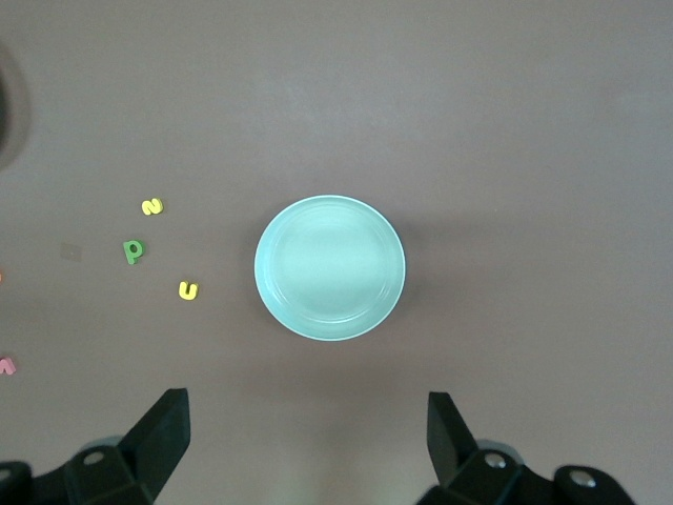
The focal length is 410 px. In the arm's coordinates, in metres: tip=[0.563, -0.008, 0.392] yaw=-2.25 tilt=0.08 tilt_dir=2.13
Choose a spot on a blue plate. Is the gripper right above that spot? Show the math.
Blue plate: at (330, 255)
Spot straight below the gripper: (335, 243)
Gap right in the image ≈ -0.007 m
Gap up in the image ≈ -0.016 m
Image right, in the arm's axes = (cos(yaw), sin(yaw)) = (cos(-2.25), sin(-2.25)) = (-0.628, -0.778)
Image up, in the arm's axes = (-sin(yaw), cos(yaw)) = (0.778, -0.628)
Move = gap right · image right + gap up · image up = -0.007 · (-0.628, -0.778) + (-0.016) · (0.778, -0.628) = (-0.008, 0.015) m
Target = tip + move = (0.563, -0.008) + (-0.008, 0.015) = (0.555, 0.007) m
Length of the move = √((-0.008)² + 0.015²) = 0.017 m
Lined up (within 0.02 m)? 0.017 < 0.02, so yes
